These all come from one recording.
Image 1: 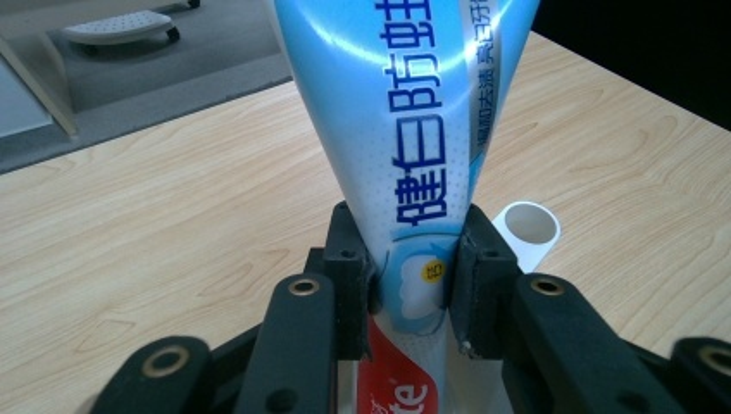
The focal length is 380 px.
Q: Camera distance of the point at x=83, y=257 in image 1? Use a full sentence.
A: The point at x=83, y=257 in image 1 appears at a camera distance of 24.8 cm.
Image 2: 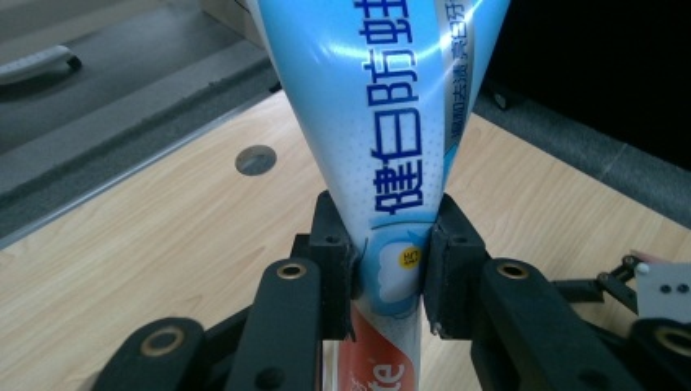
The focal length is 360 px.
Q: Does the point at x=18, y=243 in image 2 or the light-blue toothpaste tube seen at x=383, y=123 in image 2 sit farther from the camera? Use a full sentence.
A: Of the point at x=18, y=243 in image 2 and the light-blue toothpaste tube seen at x=383, y=123 in image 2, the more remote from the camera is the point at x=18, y=243 in image 2.
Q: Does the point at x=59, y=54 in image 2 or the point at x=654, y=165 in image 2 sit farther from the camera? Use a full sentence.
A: For the point at x=59, y=54 in image 2 versus the point at x=654, y=165 in image 2, the deeper object is the point at x=59, y=54 in image 2.
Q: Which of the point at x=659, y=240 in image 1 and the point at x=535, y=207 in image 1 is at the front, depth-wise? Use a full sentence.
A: Comparing the point at x=659, y=240 in image 1 with the point at x=535, y=207 in image 1, the nearer to the camera is the point at x=535, y=207 in image 1.
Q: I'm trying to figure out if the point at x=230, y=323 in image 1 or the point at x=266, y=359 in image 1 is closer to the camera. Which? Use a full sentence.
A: Of the point at x=230, y=323 in image 1 and the point at x=266, y=359 in image 1, the shallower in depth is the point at x=266, y=359 in image 1.
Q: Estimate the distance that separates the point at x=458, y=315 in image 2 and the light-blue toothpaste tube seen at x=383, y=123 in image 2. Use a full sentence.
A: The light-blue toothpaste tube seen at x=383, y=123 in image 2 lies at a distance from the point at x=458, y=315 in image 2 of about 4.6 cm.
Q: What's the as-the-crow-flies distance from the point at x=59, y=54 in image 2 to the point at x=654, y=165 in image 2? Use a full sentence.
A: The real-world distance between the point at x=59, y=54 in image 2 and the point at x=654, y=165 in image 2 is approximately 238.3 cm.
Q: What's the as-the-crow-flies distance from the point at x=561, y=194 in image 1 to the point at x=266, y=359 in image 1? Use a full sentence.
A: The actual distance between the point at x=561, y=194 in image 1 and the point at x=266, y=359 in image 1 is close to 28.4 cm.
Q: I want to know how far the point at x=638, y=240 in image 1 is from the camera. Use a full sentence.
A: The distance from the camera to the point at x=638, y=240 in image 1 is 25.5 cm.
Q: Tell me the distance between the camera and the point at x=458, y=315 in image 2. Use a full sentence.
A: Along the camera's viewing axis, the point at x=458, y=315 in image 2 is 7.9 cm out.
